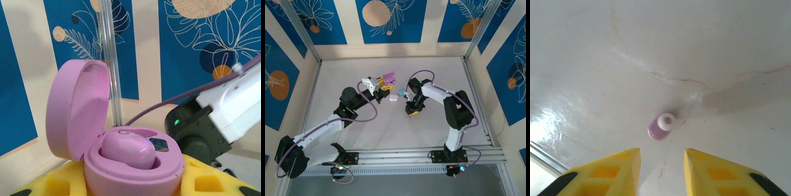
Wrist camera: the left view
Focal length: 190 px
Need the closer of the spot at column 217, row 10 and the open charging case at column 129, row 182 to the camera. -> open charging case at column 129, row 182
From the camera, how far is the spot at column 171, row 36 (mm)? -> 696
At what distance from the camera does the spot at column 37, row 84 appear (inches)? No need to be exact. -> 23
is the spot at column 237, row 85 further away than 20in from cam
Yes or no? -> no
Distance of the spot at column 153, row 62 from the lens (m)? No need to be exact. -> 0.77
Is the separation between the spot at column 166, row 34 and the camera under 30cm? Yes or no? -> no
